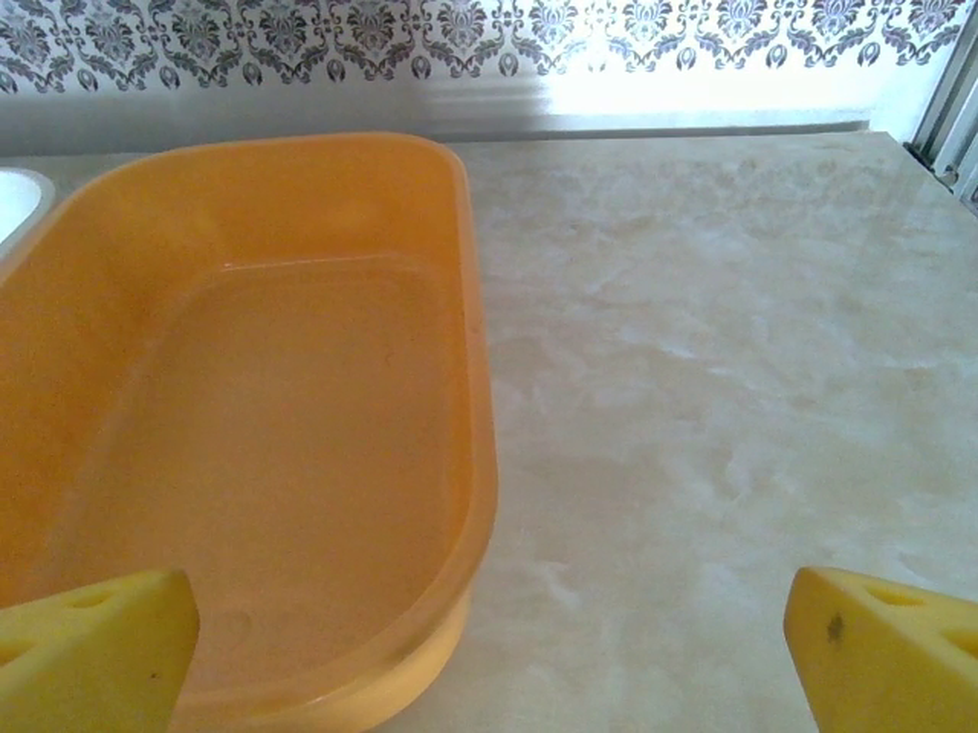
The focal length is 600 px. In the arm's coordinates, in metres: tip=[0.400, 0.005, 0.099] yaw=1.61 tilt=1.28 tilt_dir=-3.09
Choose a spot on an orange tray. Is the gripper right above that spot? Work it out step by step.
Orange tray: pixel (246, 381)
Where the gripper would land: below the image
Offset right in the image ~ -0.106 m
Offset up in the image ~ 0.138 m
Image right, in the arm's axes = (cos(yaw), sin(yaw)) = (cos(1.61), sin(1.61)) = (-0.039, 0.999)
Image up, in the arm's axes = (-sin(yaw), cos(yaw)) = (-0.999, -0.039)
Move = offset right * image right + offset up * image up = -0.106 * (-0.039, 0.999) + 0.138 * (-0.999, -0.039) = (-0.134, -0.111) m
Goal = tip + move = (0.400, 0.005) + (-0.134, -0.111) = (0.266, -0.106) m
Length of the move = sqrt((-0.134)**2 + (-0.111)**2) = 0.174 m
Lined up (within 0.02 m)? 0.174 >= 0.02, so no
